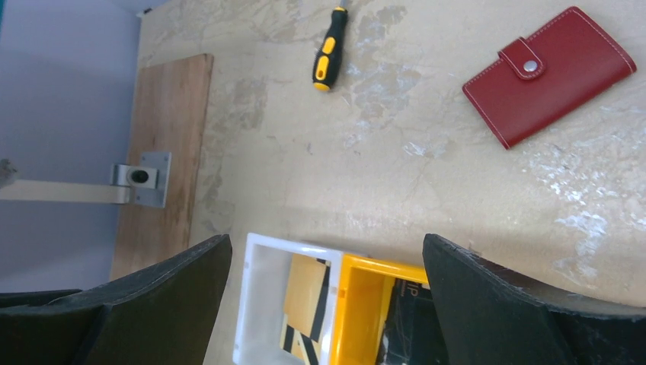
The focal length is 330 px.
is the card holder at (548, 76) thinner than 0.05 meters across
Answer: No
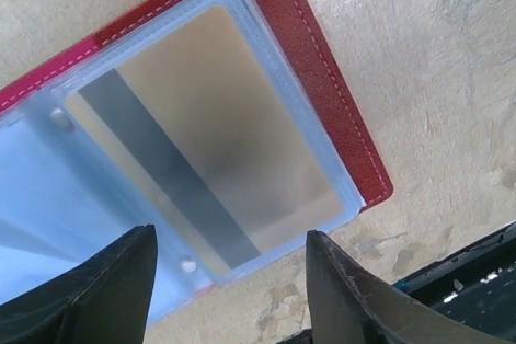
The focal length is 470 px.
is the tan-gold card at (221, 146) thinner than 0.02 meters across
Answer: No
